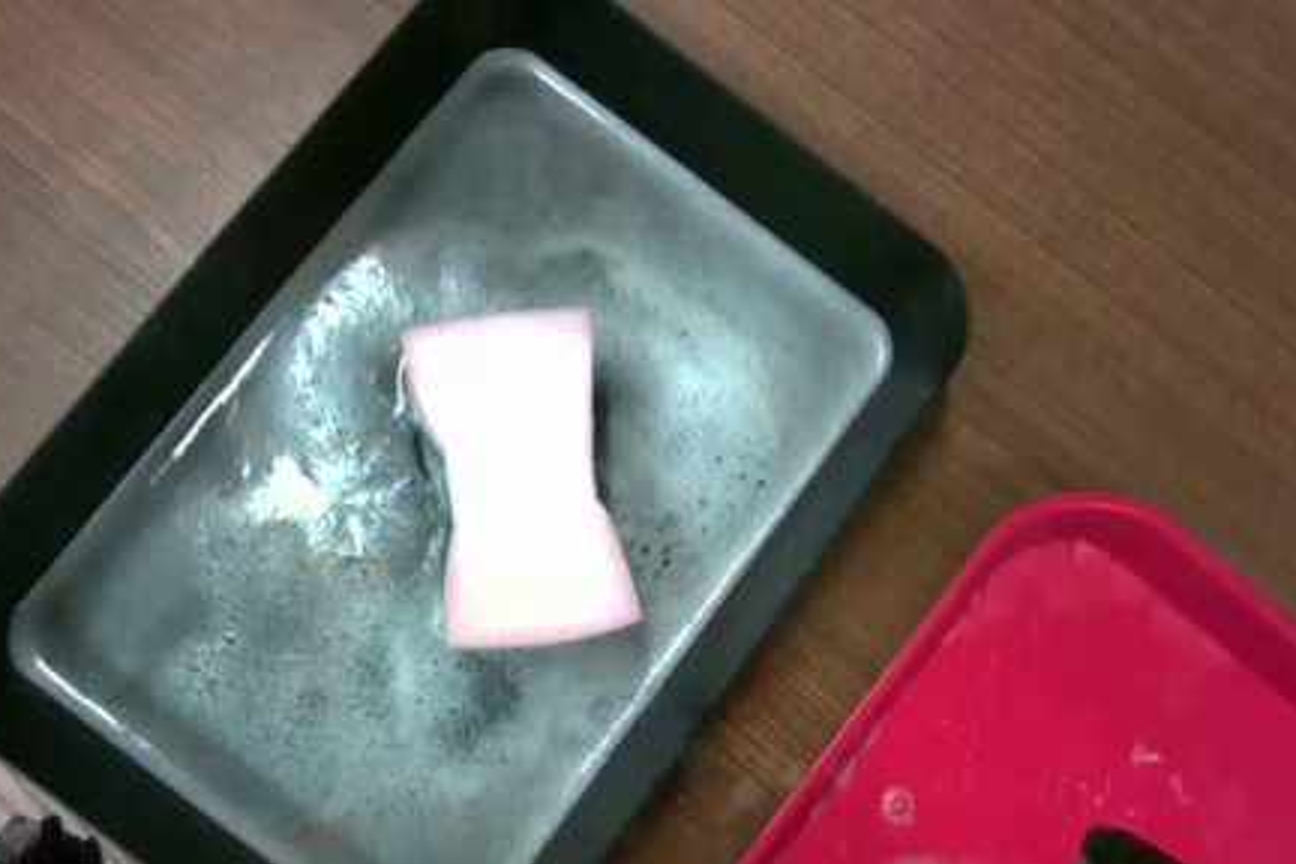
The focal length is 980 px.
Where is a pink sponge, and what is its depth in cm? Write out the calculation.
Location: (520, 478)
Opposite edges: (492, 316), (546, 642)
Span in pixels = √((546 − 492)² + (642 − 316)²) = 330 px
True span ≈ 9.3 cm
Distance = focal length × true span / span in pixels = 980 × 9.3 / 330 = 27.6 cm
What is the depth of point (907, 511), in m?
0.317
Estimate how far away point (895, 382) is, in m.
0.305
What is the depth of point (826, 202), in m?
0.293
